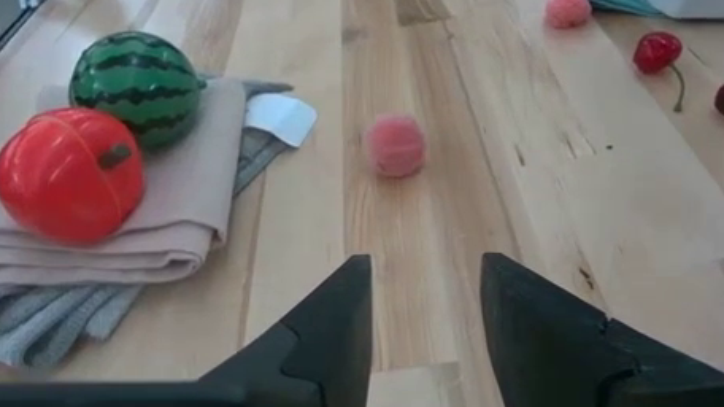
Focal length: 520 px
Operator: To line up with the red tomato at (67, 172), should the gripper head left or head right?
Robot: left
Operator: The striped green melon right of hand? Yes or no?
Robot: no
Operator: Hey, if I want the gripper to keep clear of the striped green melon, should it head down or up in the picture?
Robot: down
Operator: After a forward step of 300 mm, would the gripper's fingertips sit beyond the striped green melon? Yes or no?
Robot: yes
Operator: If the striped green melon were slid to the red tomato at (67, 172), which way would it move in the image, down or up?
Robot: down
